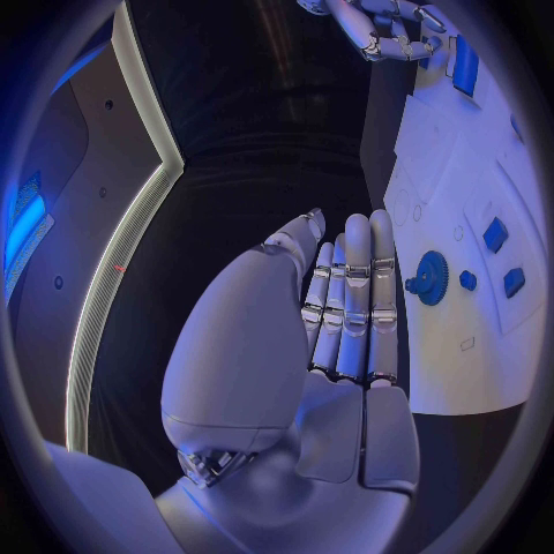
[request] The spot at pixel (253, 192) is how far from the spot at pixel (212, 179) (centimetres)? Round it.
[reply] Looks like 41 cm.
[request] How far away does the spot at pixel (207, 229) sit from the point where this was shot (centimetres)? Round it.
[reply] About 91 cm from the camera.
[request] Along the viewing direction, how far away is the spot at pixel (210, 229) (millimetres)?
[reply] Close to 901 mm.
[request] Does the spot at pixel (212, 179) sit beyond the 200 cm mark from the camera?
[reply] no
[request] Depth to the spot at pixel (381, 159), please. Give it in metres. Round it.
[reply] The spot at pixel (381, 159) sits about 0.33 m away.
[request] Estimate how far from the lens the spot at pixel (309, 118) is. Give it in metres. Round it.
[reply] 0.84 m.
